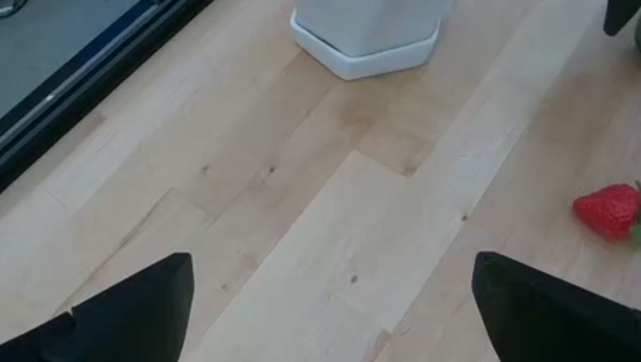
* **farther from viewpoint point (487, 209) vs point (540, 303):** point (487, 209)
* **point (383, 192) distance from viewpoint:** 32.4 cm
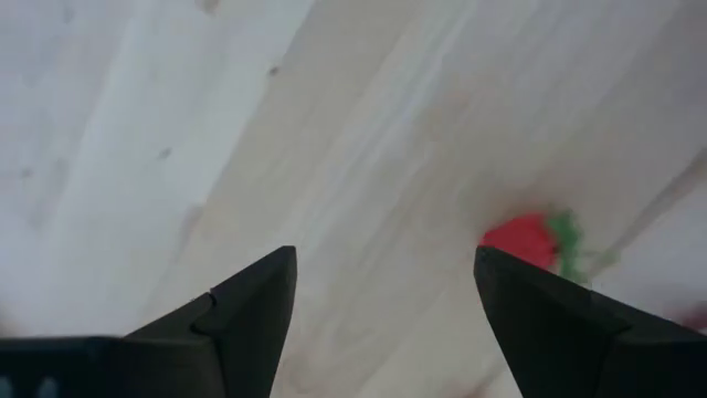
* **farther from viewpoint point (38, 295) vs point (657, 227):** point (38, 295)
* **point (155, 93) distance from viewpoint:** 21.2 cm
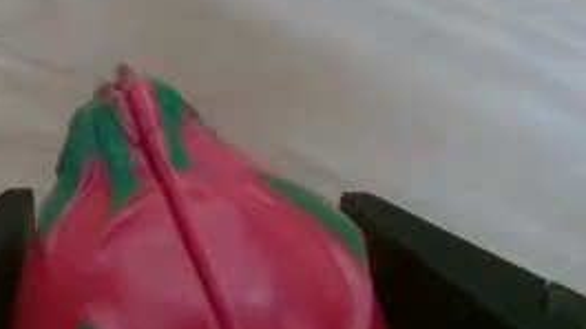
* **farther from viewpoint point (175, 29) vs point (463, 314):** point (175, 29)
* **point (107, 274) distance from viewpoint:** 7.1 cm
